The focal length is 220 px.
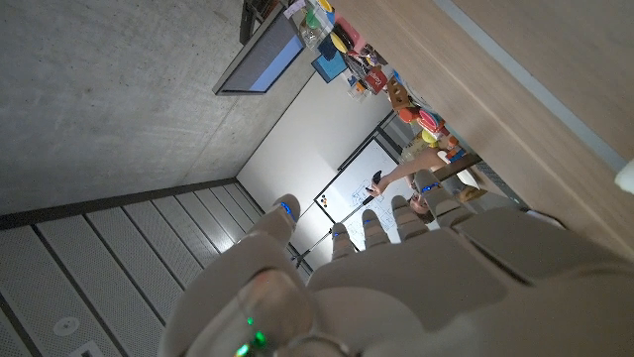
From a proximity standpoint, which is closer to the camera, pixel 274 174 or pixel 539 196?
pixel 539 196

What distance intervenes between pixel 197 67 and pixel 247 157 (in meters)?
1.396

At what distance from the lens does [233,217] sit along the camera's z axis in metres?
2.257

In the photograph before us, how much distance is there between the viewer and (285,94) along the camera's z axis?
2193mm

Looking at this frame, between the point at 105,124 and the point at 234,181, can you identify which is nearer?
the point at 105,124

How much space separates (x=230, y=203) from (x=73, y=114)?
4.814 feet

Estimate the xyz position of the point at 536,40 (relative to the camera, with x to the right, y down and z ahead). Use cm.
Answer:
(16.7, -10.5, 16.8)

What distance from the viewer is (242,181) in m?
2.745

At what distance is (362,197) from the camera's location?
2.040 m

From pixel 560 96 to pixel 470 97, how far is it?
0.129 m

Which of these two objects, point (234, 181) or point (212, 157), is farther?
point (234, 181)

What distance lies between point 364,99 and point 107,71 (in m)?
1.854

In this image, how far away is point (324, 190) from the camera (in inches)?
84.47

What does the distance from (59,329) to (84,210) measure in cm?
64.4

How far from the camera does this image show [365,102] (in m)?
2.164

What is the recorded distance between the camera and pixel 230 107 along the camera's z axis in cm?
172.4

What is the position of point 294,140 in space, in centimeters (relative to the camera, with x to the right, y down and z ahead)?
(-26.0, -50.2, 244.1)

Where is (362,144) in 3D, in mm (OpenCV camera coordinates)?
(395, -373, 1971)

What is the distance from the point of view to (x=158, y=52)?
1037 millimetres

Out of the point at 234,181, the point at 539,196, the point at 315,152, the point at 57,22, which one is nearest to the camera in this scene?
the point at 539,196

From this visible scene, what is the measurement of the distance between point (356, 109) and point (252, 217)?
154.8 centimetres

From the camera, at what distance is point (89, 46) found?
841 millimetres

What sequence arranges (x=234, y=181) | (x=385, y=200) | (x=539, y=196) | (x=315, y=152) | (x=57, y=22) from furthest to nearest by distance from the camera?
1. (x=234, y=181)
2. (x=315, y=152)
3. (x=385, y=200)
4. (x=57, y=22)
5. (x=539, y=196)
